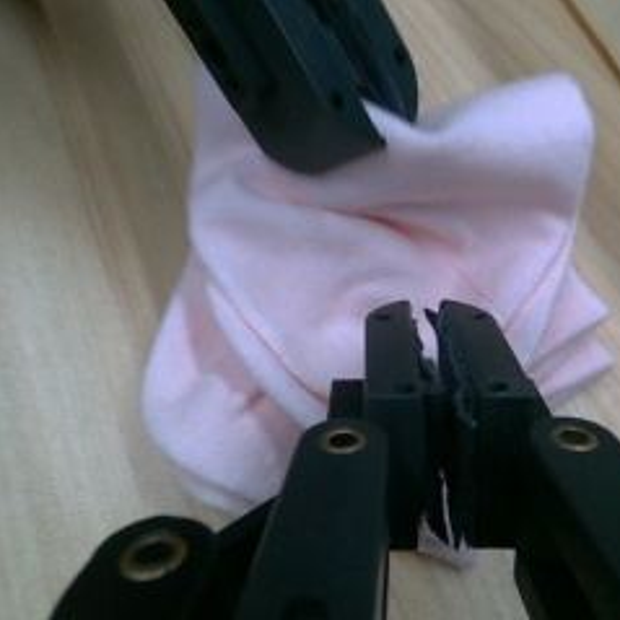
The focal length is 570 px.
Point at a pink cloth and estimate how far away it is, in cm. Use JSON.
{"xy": [437, 221], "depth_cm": 10.7}
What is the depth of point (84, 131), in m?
0.149
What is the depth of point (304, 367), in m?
0.101
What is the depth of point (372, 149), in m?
0.088
